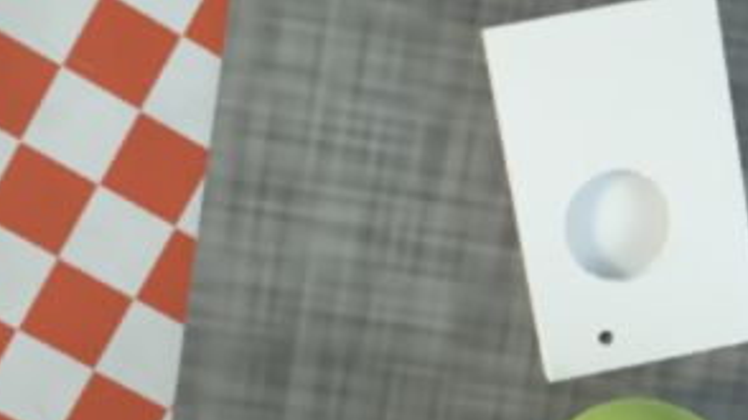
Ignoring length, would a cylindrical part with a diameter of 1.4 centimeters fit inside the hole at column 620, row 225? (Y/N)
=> Y
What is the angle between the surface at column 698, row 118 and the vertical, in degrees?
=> about 90°
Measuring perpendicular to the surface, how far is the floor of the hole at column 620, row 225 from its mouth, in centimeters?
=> about 0.6 centimeters
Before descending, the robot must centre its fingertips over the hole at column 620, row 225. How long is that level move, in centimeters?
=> about 4.7 centimeters
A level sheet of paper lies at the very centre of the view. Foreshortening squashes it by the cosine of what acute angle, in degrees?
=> about 7°
